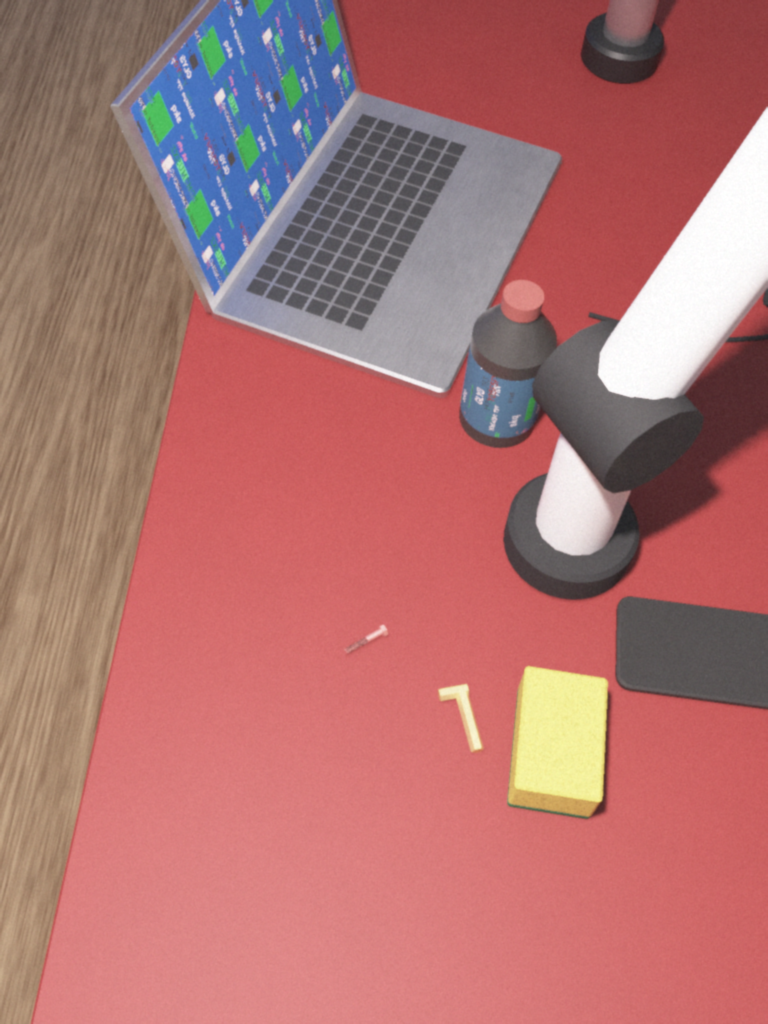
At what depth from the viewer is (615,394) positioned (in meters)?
0.691

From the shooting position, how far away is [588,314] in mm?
1008

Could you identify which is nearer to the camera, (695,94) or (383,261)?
(383,261)

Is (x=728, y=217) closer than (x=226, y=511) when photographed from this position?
Yes

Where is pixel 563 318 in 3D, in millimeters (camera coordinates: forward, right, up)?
(1004, 160, 173)

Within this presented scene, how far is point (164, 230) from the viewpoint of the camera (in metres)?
2.090

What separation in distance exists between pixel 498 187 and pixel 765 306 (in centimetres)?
27.3

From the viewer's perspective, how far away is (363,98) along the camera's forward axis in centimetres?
113.5

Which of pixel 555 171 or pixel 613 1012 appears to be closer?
pixel 613 1012

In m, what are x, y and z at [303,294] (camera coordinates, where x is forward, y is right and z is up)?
(0.989, -0.071, 0.191)

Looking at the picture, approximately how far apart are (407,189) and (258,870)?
0.643 m

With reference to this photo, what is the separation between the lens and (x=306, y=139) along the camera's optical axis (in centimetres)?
106.2

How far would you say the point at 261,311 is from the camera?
97.6cm

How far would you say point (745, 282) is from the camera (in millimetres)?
625

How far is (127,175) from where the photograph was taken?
216.4 centimetres

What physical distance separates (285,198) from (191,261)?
15.7 cm

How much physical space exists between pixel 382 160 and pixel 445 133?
0.249ft

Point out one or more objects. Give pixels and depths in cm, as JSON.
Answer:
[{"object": "sponge", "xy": [558, 743], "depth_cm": 74.6}, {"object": "bolt", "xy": [367, 639], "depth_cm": 81.9}]
